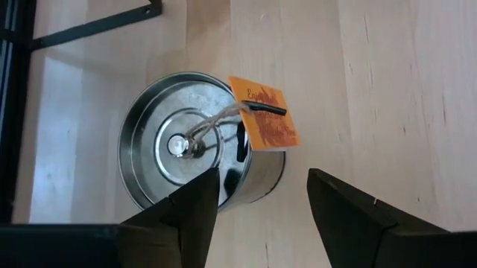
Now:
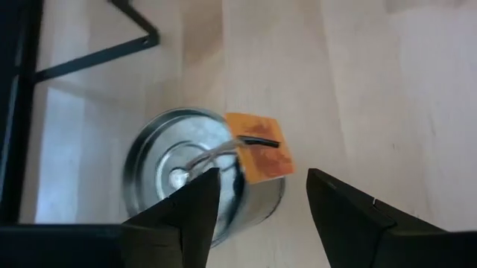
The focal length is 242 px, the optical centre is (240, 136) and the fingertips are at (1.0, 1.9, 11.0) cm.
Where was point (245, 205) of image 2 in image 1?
[247, 175]
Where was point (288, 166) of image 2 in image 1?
[293, 139]
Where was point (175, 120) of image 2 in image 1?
[176, 87]
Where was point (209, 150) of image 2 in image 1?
[211, 117]
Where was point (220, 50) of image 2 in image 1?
[227, 20]
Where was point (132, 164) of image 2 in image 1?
[130, 131]
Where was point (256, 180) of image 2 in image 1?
[259, 148]
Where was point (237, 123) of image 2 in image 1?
[241, 88]
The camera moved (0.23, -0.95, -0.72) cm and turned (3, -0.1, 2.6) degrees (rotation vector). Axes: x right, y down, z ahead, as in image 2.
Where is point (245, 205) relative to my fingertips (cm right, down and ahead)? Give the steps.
Match in image 1: (247, 175)
Lens distortion: small, but there's too little parallax to triangulate reliably
Depth by eye ≈ 11.1 cm
Right of the camera = (x − centre x) × depth / focal length = (245 − 240) × 11.1 / 242 = 0.2 cm
Down from the camera = (y − centre y) × depth / focal length = (205 − 136) × 11.1 / 242 = 3.2 cm
Offset = (right, down, depth) − fingertips = (0.2, 3.2, 11.1) − (1.0, 1.9, 11.0) = (-0.8, 1.3, 0.1) cm
Is that point where the fingertips would close? maybe
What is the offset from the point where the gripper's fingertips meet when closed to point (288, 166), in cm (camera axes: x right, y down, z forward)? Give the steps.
Match in image 1: (293, 139)
Lens distortion: small
Corrected for the turn = (293, 139) rotated by (-3, 0.1, -2.6) degrees = (294, 149)
Disparity in y = 149 − 166 = -17 px
Pixels from centre = 149 − 136 = 13 px
Depth = (focal length × move down − pixels from centre × move ahead) / disparity = (242 × (-0.95) − 13 × (-0.72)) / (-17) = (-229.9 − (-9.36)) / (-17) = -220.54 / (-17) = 13.0 cm
Right of the camera = (x − centre x) × depth / focal length = (288 − 240) × 13.0 / 242 = 2.6 cm
Down from the camera = (y − centre y) × depth / focal length = (166 − 136) × 13.0 / 242 = 1.6 cm
Offset = (right, down, depth) − fingertips = (2.6, 1.6, 13.0) − (1.0, 1.9, 11.0) = (1.6, -0.3, 2.0) cm
Is that point where the fingertips would close? no
